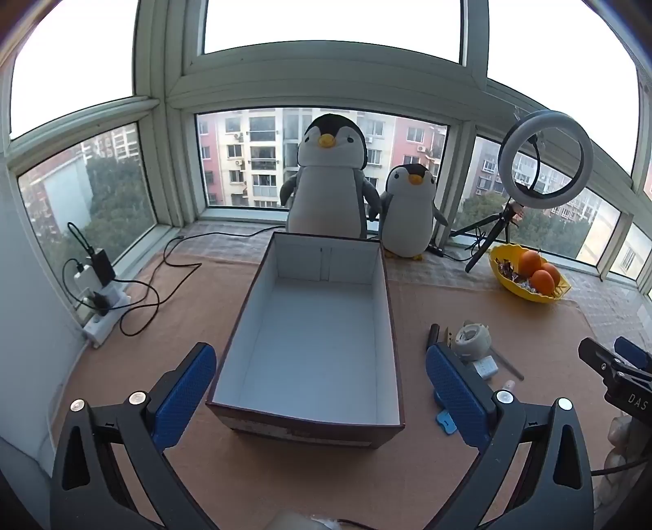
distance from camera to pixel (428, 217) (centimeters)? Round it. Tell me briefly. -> Pixel (428, 217) is at a depth of 50 cm.
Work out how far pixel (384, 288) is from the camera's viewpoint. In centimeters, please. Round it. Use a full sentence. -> From the look of it, pixel (384, 288) is 35 cm from the camera.
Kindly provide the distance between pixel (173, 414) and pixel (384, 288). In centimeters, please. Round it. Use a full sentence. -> In the real scene, pixel (173, 414) and pixel (384, 288) are separated by 31 cm, point to point.
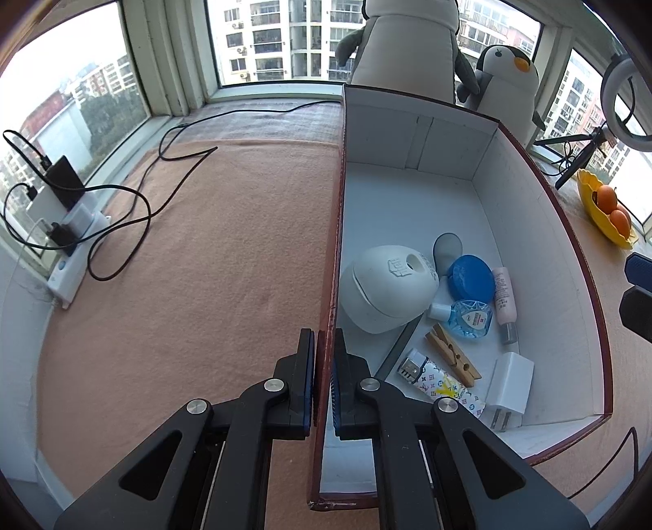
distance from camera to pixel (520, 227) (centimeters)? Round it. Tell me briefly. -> Pixel (520, 227) is at a depth of 19 cm.
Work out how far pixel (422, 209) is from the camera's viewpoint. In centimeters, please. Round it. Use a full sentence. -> From the look of it, pixel (422, 209) is 25 cm from the camera.
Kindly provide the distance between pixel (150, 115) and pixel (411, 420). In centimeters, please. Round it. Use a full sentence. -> In the real scene, pixel (150, 115) and pixel (411, 420) are separated by 61 cm, point to point.
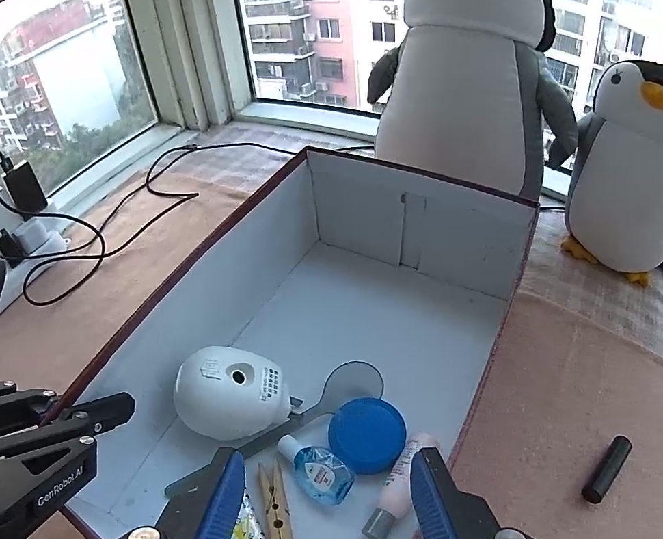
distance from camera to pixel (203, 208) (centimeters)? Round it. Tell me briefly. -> Pixel (203, 208) is at a depth of 47 cm.
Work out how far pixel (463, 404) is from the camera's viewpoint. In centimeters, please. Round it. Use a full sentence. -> From the look of it, pixel (463, 404) is 27 cm from the camera.
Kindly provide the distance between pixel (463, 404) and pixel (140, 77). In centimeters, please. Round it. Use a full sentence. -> In the real scene, pixel (463, 404) and pixel (140, 77) are separated by 64 cm, point to point.
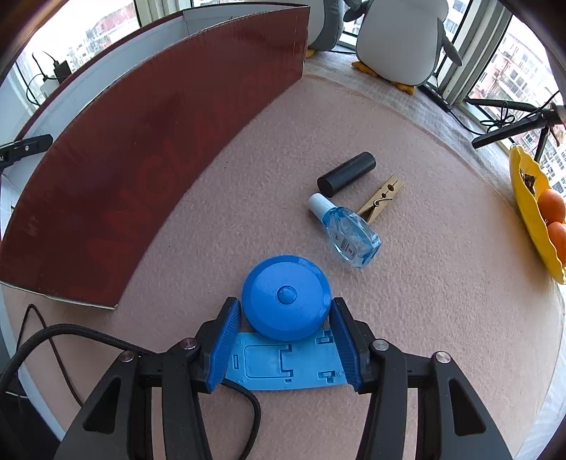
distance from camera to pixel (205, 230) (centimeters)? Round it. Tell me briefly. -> Pixel (205, 230) is at a depth of 14 cm.
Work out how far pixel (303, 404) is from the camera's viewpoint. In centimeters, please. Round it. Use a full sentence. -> From the look of it, pixel (303, 404) is 11 cm from the camera.
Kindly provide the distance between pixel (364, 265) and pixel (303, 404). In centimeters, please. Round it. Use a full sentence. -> In the real scene, pixel (364, 265) and pixel (303, 404) are separated by 10 cm, point to point.
